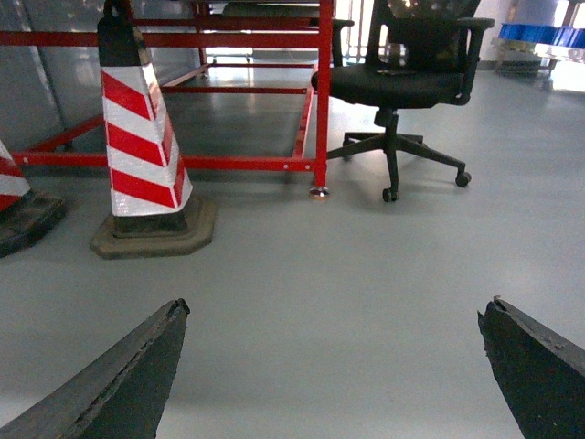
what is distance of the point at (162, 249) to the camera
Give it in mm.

1093 millimeters

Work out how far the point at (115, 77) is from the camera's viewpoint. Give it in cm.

95.4 centimeters

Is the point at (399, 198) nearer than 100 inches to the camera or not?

yes

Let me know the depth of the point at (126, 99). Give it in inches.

38.5 inches

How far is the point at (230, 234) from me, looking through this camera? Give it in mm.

1204 millimeters

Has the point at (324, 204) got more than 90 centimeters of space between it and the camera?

yes

